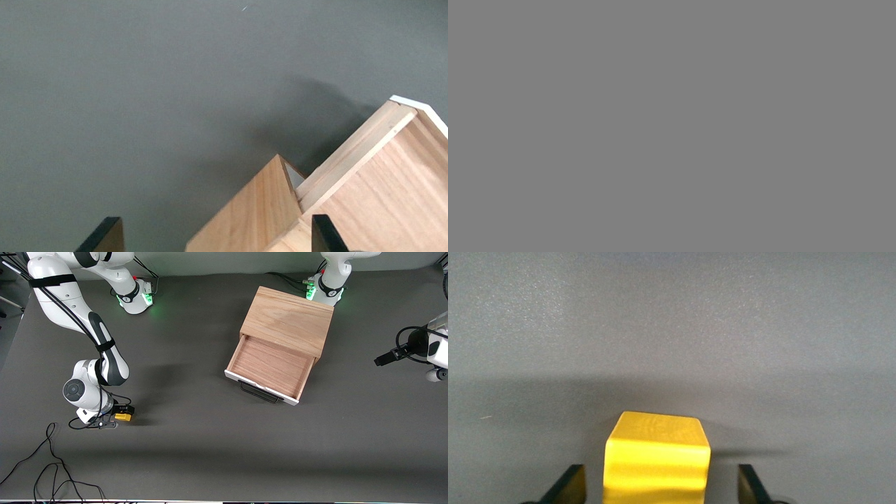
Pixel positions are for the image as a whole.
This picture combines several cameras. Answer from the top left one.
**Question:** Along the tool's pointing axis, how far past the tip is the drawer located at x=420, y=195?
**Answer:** The drawer located at x=420, y=195 is 31.3 cm ahead.

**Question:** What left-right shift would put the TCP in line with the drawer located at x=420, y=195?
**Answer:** Close to 28.3 cm right.

